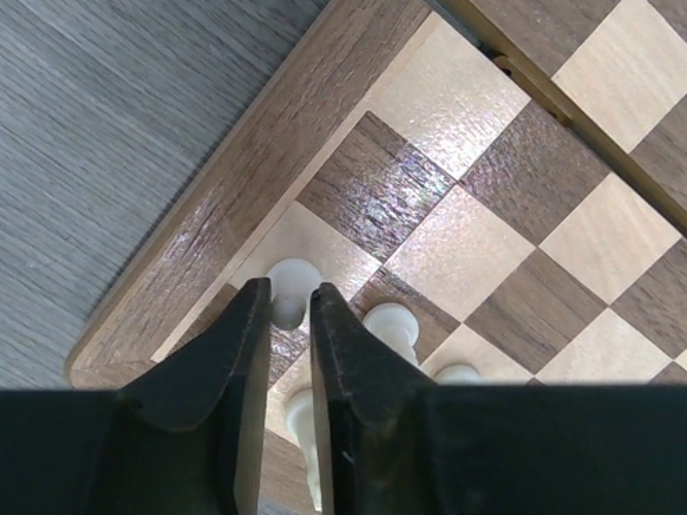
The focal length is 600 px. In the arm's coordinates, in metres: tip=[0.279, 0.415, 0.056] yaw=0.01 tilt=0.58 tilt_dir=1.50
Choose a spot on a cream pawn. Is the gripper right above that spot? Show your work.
Cream pawn: pixel (294, 276)
Going straight down, the gripper lands at: (285, 283)
Offset right in the picture ≈ 0.002 m
Offset up in the picture ≈ 0.001 m
Picture right, in the arm's axes = (cos(yaw), sin(yaw)) = (cos(0.01), sin(0.01)) = (1.000, 0.010)
Picture up, in the arm's axes = (-sin(yaw), cos(yaw)) = (-0.010, 1.000)
Move = offset right × picture right + offset up × picture up = 0.002 × (1.000, 0.010) + 0.001 × (-0.010, 1.000) = (0.002, 0.001) m
Target = tip + move = (0.279, 0.415) + (0.002, 0.001) = (0.281, 0.416) m
Distance to move = √(0.002² + 0.001²) = 0.002 m
Lined up (within 0.02 m)? 0.002 < 0.02, so yes
